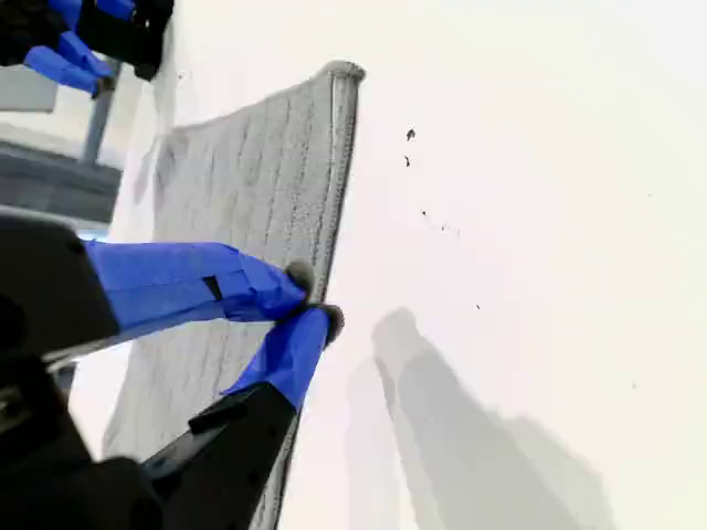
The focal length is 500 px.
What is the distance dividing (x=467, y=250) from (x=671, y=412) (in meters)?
0.059

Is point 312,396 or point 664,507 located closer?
point 664,507

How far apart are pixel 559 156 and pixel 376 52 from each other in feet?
0.281

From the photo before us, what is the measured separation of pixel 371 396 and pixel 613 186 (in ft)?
0.293

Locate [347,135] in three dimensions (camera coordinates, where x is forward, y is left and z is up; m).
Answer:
(0.187, 0.004, 0.048)

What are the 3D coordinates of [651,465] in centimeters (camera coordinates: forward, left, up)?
(9.5, -5.6, -3.8)

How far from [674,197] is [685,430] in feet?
0.145

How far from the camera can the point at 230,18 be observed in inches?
12.30

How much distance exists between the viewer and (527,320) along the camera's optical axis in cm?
11.8

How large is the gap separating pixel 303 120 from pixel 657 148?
5.87 inches

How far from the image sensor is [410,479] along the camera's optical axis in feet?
0.453

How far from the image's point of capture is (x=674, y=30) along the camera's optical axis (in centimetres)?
10.2

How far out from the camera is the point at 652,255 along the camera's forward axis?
0.100 m

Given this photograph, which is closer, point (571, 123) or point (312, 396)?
point (571, 123)

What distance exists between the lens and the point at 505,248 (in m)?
0.125

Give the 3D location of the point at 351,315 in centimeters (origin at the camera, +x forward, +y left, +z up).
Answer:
(16.6, 0.2, -1.7)

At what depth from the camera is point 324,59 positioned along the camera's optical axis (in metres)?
0.204

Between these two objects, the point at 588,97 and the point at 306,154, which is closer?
the point at 588,97

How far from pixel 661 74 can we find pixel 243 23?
0.814ft

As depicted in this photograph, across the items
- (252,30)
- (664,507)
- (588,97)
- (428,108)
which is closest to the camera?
(664,507)

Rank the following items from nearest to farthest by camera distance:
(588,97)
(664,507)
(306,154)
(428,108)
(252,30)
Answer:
1. (664,507)
2. (588,97)
3. (428,108)
4. (306,154)
5. (252,30)

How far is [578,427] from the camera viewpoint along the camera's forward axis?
0.106 m

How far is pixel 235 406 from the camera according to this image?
9.2cm
